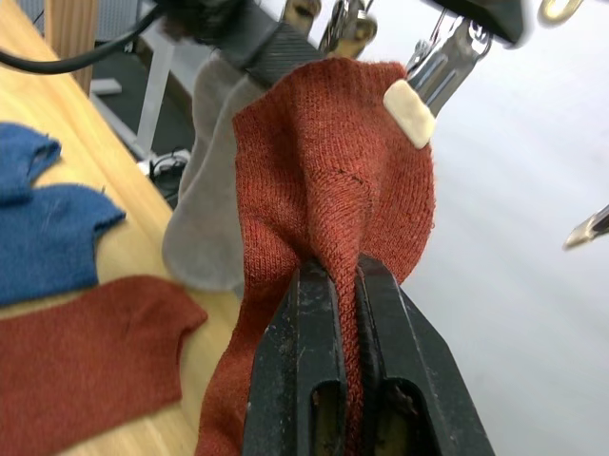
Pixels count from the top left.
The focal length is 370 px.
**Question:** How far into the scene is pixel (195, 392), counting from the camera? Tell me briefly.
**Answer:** Roughly 237 millimeters from the viewpoint.

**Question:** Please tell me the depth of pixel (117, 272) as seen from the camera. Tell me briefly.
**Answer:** The camera is 264 millimeters from pixel (117, 272).

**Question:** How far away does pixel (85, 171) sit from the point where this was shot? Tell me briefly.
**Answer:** I'd estimate 306 millimeters.

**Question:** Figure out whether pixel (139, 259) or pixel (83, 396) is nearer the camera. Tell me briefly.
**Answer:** That would be pixel (83, 396).

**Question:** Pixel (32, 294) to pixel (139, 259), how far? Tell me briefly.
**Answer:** Approximately 70 millimeters.

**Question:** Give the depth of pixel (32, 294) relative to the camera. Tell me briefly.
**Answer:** Close to 227 millimeters.

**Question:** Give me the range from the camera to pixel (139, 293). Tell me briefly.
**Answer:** It's 257 millimeters away.

